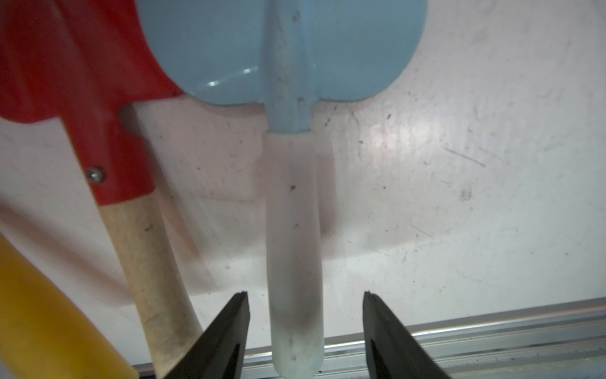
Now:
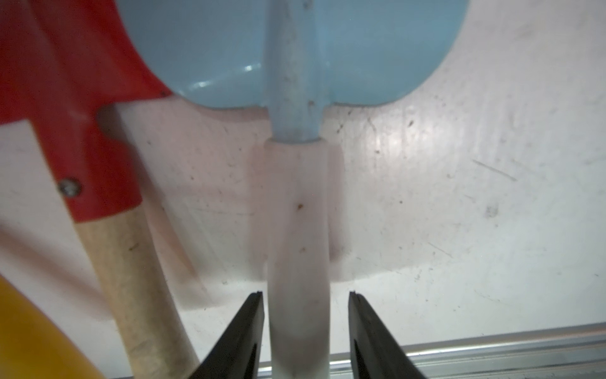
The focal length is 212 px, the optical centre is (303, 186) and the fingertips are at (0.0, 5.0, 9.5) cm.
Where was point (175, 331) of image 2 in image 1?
[185, 306]
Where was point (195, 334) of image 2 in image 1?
[199, 319]
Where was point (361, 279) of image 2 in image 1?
[352, 261]
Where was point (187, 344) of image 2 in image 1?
[194, 319]
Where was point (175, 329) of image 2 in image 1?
[184, 304]
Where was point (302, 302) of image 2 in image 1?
[295, 273]
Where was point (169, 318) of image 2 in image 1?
[178, 293]
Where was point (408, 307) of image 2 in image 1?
[397, 288]
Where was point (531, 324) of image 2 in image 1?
[513, 304]
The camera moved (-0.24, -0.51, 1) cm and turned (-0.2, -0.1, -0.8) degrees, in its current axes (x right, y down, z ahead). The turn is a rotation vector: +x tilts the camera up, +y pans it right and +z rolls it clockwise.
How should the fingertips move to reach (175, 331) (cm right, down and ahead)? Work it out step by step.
Match in image 1: (185, 306)
Lens distortion: small
Without the rotation = (185, 306) rotated by (0.2, 0.1, 0.8) degrees = (184, 303)
Parallax in y = 303 - 331 = -28 px
Pixels from centre = 303 - 186 = 117 px
Depth = (focal length * move down - pixels from centre * move ahead) / parallax = (212 * (-0.51) - 117 * 1) / (-28) = (-108.12 - 117) / (-28) = -225.12 / (-28) = 8.0 cm
Right of the camera: about -4.9 cm
Down from the camera: about 5.2 cm
Offset = (right, down, depth) - fingertips = (-4.9, 5.2, 8.0) - (0.0, 5.0, 9.5) = (-4.9, 0.2, -1.5) cm
Would the fingertips close on that exact spot? maybe
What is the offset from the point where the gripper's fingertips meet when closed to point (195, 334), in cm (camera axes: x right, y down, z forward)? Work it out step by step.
Match in image 1: (199, 319)
Lens distortion: small
Without the rotation = (199, 319) rotated by (0.2, 0.1, 0.8) degrees = (198, 316)
Parallax in y = 316 - 334 = -18 px
Pixels from centre = 316 - 186 = 130 px
Depth = (focal length * move down - pixels from centre * move ahead) / parallax = (212 * (-0.51) - 130 * 1) / (-18) = (-108.12 - 130) / (-18) = -238.12 / (-18) = 13.2 cm
Right of the camera: about -6.8 cm
Down from the camera: about 8.7 cm
Offset = (right, down, depth) - fingertips = (-6.8, 8.7, 13.2) - (0.0, 5.0, 9.5) = (-6.8, 3.7, 3.7) cm
Would the fingertips close on that exact spot? no
